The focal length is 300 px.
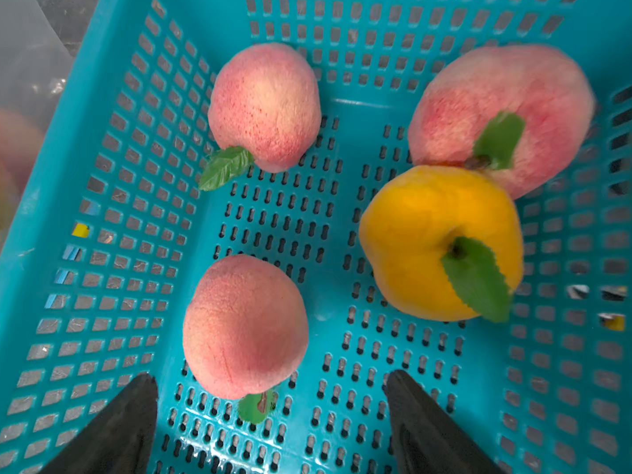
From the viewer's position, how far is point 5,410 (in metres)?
0.106

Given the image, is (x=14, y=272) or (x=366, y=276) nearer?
(x=14, y=272)

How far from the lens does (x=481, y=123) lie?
0.504 ft

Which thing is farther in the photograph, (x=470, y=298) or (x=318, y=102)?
(x=318, y=102)

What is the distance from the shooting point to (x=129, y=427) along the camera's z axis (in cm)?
7.7

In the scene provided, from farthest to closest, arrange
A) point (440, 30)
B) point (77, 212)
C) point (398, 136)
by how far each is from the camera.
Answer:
point (398, 136) → point (440, 30) → point (77, 212)

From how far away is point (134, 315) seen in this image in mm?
163

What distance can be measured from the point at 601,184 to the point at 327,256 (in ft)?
0.447

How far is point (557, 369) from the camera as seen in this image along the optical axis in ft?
0.513

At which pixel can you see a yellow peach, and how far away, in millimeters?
[417,231], 148 millimeters

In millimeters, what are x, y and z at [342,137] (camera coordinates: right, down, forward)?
(17, -68, 221)

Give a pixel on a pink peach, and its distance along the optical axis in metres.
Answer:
(244, 327), 0.137 metres

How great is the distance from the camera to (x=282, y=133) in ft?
0.547

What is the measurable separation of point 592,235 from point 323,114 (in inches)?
6.34

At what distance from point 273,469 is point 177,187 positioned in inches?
6.94

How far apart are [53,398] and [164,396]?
0.244 ft

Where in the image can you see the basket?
(128,112)

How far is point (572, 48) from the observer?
0.174m

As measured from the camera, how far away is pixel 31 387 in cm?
11.4

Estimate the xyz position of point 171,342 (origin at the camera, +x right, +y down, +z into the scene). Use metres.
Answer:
(-0.102, 0.068, 0.195)
